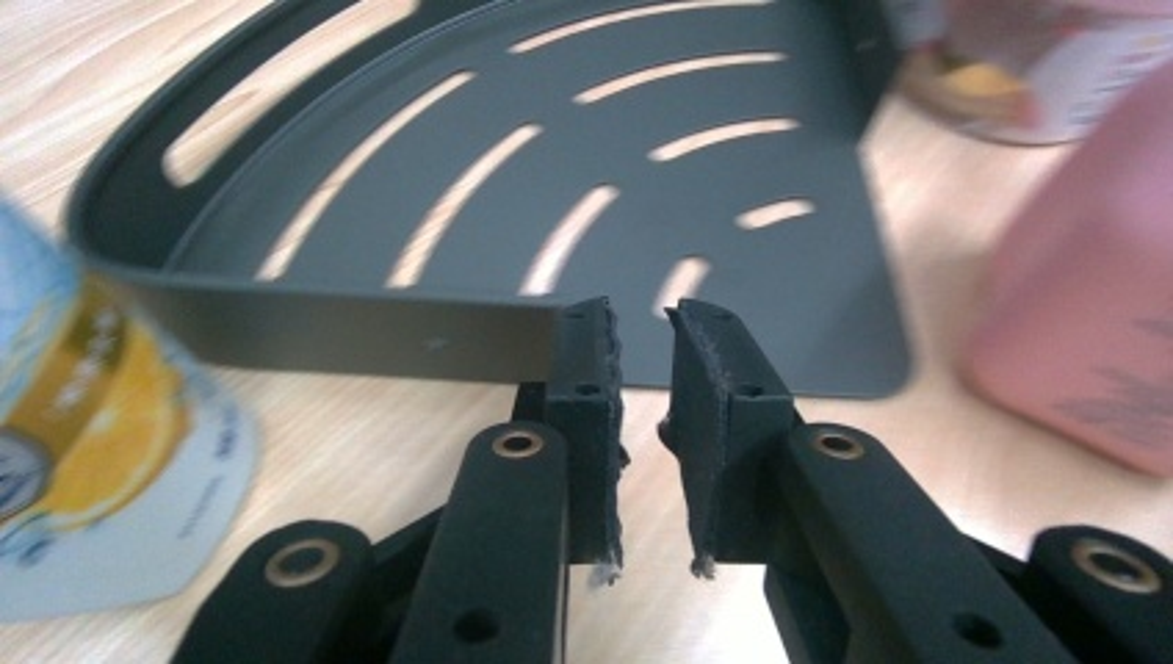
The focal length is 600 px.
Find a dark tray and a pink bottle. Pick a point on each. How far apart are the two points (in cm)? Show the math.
Dark tray: at (181, 242), depth ≈ 18.1 cm
Pink bottle: at (1069, 352), depth ≈ 13.7 cm
Gap across the image ≈ 23.6 cm
Depth gap = 18.1 − 13.7 = 4.4 cm
Distance = √(gap across the image² + depth gap²) = √(23.6² + 4.4²) = 24.0 cm
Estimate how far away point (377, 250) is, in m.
0.188
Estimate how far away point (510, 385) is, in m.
0.166
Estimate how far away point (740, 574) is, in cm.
14.2
